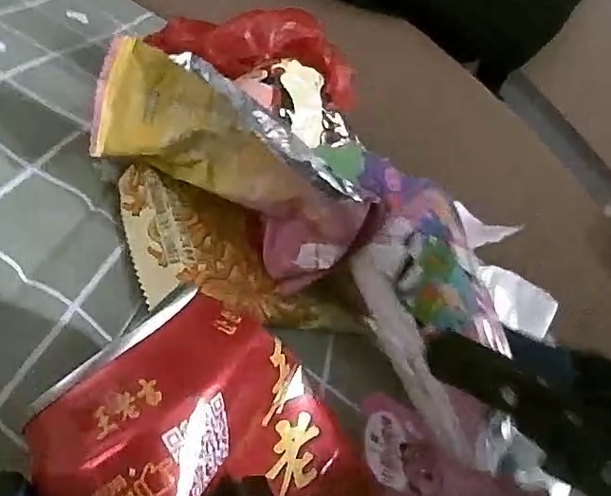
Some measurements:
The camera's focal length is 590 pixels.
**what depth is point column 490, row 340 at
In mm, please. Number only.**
217

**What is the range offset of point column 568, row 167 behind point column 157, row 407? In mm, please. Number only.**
364

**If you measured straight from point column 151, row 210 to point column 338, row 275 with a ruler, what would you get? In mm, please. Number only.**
76

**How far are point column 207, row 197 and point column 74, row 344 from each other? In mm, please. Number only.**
84

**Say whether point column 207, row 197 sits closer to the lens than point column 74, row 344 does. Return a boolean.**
false

